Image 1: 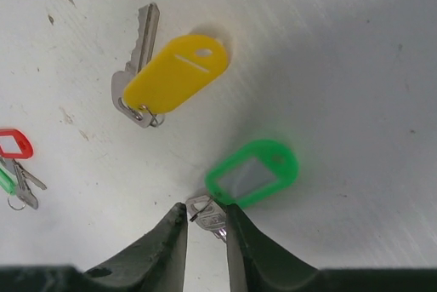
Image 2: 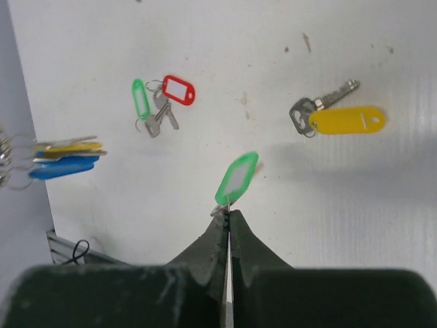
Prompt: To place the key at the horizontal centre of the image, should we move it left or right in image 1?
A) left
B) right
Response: B)

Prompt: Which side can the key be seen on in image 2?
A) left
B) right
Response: B)

